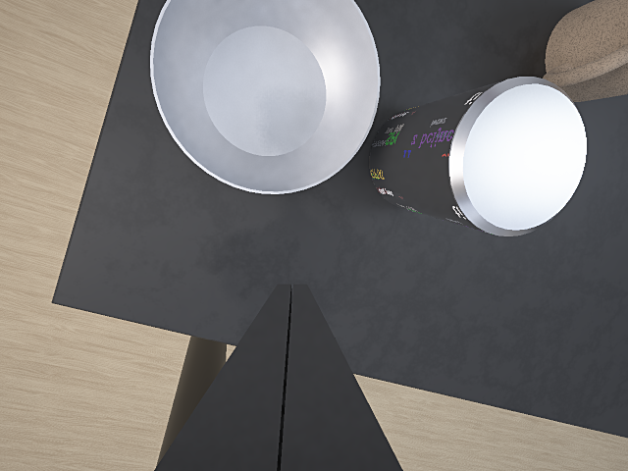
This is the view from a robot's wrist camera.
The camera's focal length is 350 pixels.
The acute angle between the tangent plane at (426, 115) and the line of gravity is 0 deg.
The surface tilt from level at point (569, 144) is 0 deg.
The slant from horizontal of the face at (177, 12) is 77 deg.
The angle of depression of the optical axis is 73 deg.
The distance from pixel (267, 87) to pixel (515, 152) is 154 mm.
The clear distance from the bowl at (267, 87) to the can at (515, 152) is 18 mm.
